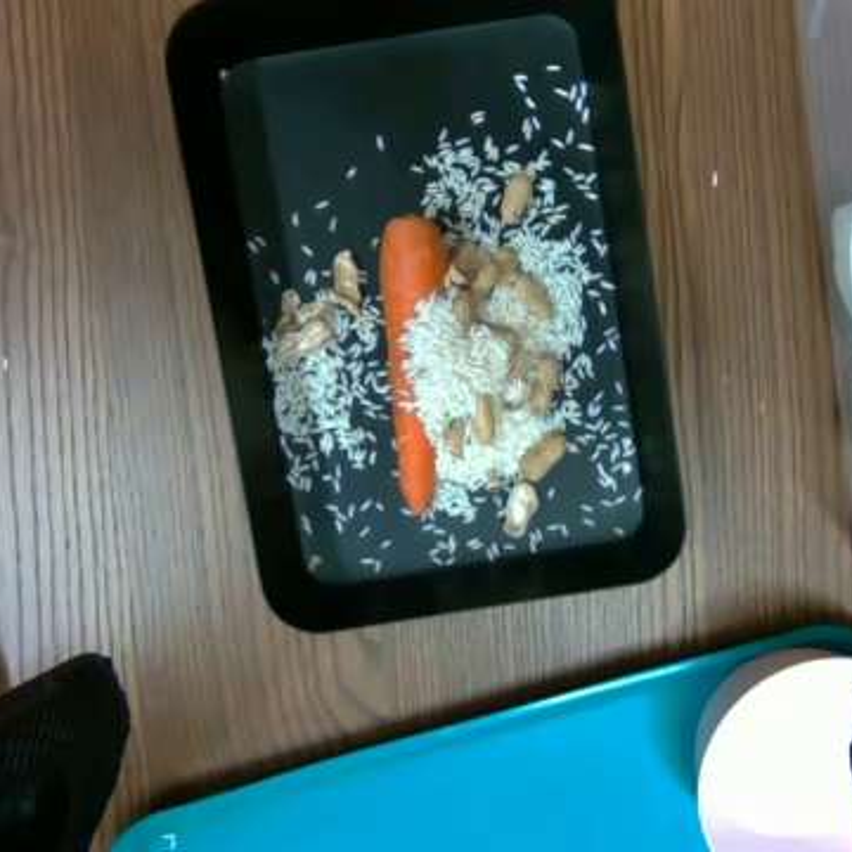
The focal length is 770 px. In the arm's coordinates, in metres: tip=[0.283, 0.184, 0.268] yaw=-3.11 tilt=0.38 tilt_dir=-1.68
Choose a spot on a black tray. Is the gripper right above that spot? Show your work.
Black tray: at (304, 121)
Going straight down, the gripper lands at: (459, 456)
Offset right in the picture ≈ -0.073 m
Offset up in the picture ≈ 0.152 m
Picture right, in the arm's axes = (cos(yaw), sin(yaw)) = (cos(-3.11), sin(-3.11)) = (-1.000, -0.032)
Picture up, in the arm's axes = (-sin(yaw), cos(yaw)) = (0.032, -1.000)
Move = offset right × picture right + offset up × picture up = -0.073 × (-1.000, -0.032) + 0.152 × (0.032, -1.000) = (0.078, -0.150) m
Target = tip + move = (0.283, 0.184) + (0.078, -0.150) = (0.361, 0.034) m
Distance to move = √(0.078² + (-0.150)²) = 0.169 m
Lined up (within 0.02 m)? 0.169 ≥ 0.02, so no
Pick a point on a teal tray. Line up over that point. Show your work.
Teal tray: at (562, 772)
Going straight down, the gripper lands at: (459, 456)
Offset right in the picture ≈ 0.053 m
Offset up in the picture ≈ -0.162 m
Picture right, in the arm's axes = (cos(yaw), sin(yaw)) = (cos(-3.11), sin(-3.11)) = (-1.000, -0.032)
Picture up, in the arm's axes = (-sin(yaw), cos(yaw)) = (0.032, -1.000)
Move = offset right × picture right + offset up × picture up = 0.053 × (-1.000, -0.032) + (-0.162) × (0.032, -1.000) = (-0.058, 0.160) m
Target = tip + move = (0.283, 0.184) + (-0.058, 0.160) = (0.225, 0.344) m
Distance to move = √((-0.058)² + 0.160²) = 0.170 m
Lined up to begin with (within 0.02 m)? 0.170 ≥ 0.02, so no
